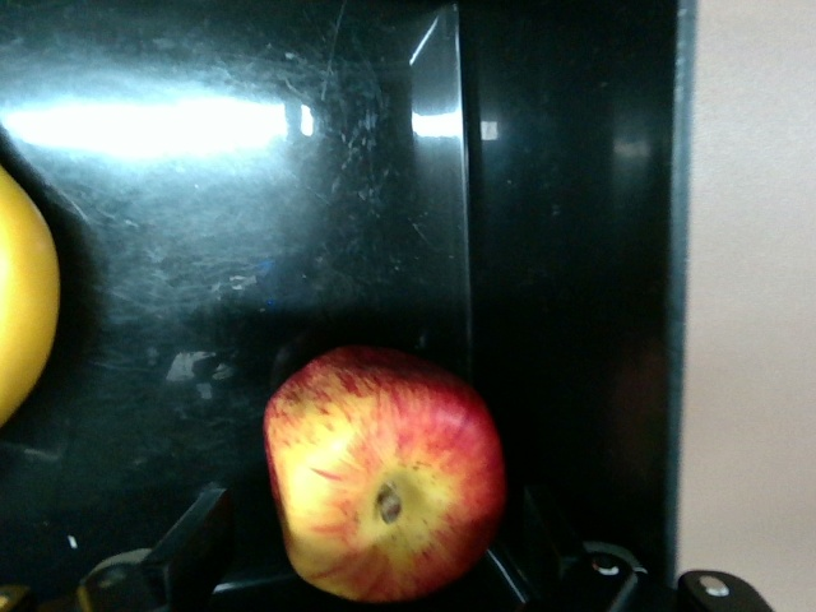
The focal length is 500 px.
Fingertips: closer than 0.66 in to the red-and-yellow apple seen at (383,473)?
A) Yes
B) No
B
